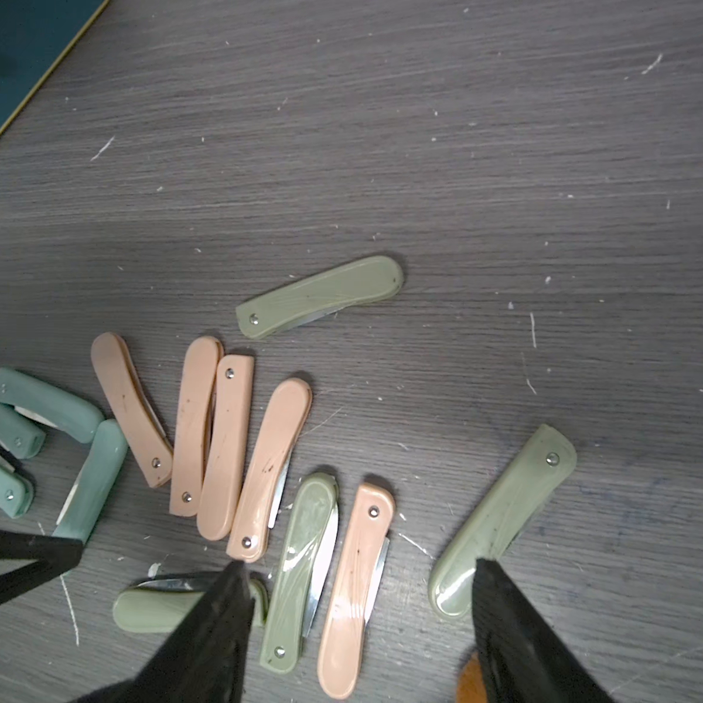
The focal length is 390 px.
depth to the peach knife near (355, 584):
8 inches.
the olive knife near (304, 566) forward offset from the jaw tips along the gripper's pointing direction:
3 inches.
vertical aim offset for the peach knife near (355, 584), gripper frame:
Down by 4 inches.
